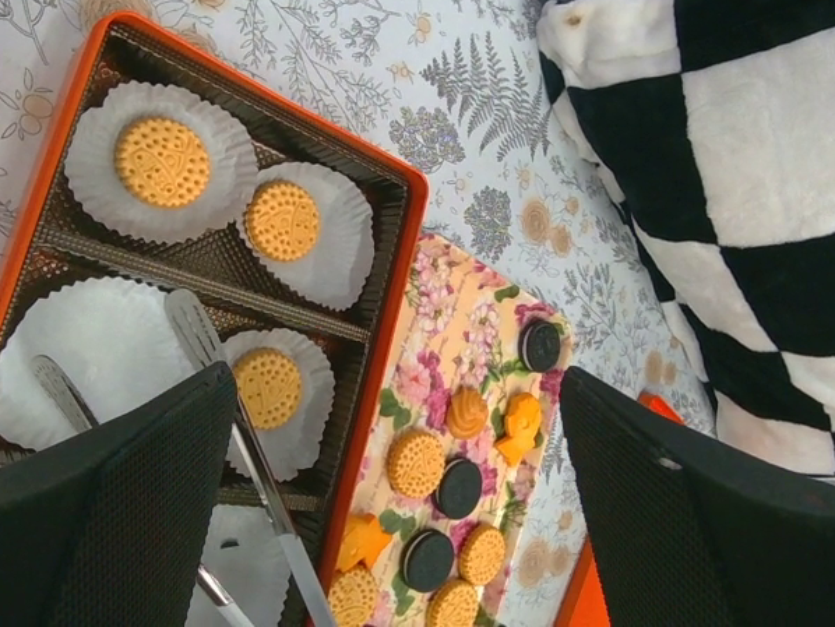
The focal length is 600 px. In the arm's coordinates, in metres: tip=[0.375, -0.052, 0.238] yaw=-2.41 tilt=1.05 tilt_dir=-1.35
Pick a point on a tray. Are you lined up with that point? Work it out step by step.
Tray: pixel (66, 250)
Spot straight below the gripper: (136, 329)
Error right in the image: about -0.038 m
Error up in the image: about 0.038 m
Image right, in the arm's axes = (cos(yaw), sin(yaw)) = (cos(-2.41), sin(-2.41)) = (-0.744, -0.668)
Image up, in the arm's axes = (-sin(yaw), cos(yaw)) = (0.668, -0.744)
Move = error right * image right + error up * image up = -0.038 * (-0.744, -0.668) + 0.038 * (0.668, -0.744) = (0.054, -0.003) m
New position = tip + move = (0.375, -0.052) + (0.054, -0.003) = (0.429, -0.055) m
Length of the move = sqrt(0.054^2 + (-0.003)^2) = 0.054 m
Lined up (within 0.02 m)? 0.054 >= 0.02, so no
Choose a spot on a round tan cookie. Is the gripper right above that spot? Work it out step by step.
Round tan cookie: pixel (164, 165)
Spot straight below the gripper: (136, 329)
Error right in the image: about 0.012 m
Error up in the image: about 0.086 m
Image right, in the arm's axes = (cos(yaw), sin(yaw)) = (cos(-2.41), sin(-2.41)) = (-0.744, -0.668)
Image up, in the arm's axes = (-sin(yaw), cos(yaw)) = (0.668, -0.744)
Move = error right * image right + error up * image up = 0.012 * (-0.744, -0.668) + 0.086 * (0.668, -0.744) = (0.049, -0.072) m
New position = tip + move = (0.375, -0.052) + (0.049, -0.072) = (0.424, -0.124) m
Length of the move = sqrt(0.049^2 + (-0.072)^2) = 0.087 m
Lined up (within 0.02 m)? 0.087 >= 0.02, so no
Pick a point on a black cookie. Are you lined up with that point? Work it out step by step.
Black cookie: pixel (427, 560)
Spot straight below the gripper: (136, 329)
Error right in the image: about 0.204 m
Error up in the image: about -0.182 m
Image right, in the arm's axes = (cos(yaw), sin(yaw)) = (cos(-2.41), sin(-2.41)) = (-0.744, -0.668)
Image up, in the arm's axes = (-sin(yaw), cos(yaw)) = (0.668, -0.744)
Move = error right * image right + error up * image up = 0.204 * (-0.744, -0.668) + (-0.182) * (0.668, -0.744) = (-0.273, -0.001) m
New position = tip + move = (0.375, -0.052) + (-0.273, -0.001) = (0.102, -0.053) m
Length of the move = sqrt((-0.273)^2 + (-0.001)^2) = 0.273 m
Lined up (within 0.02 m)? 0.273 >= 0.02, so no
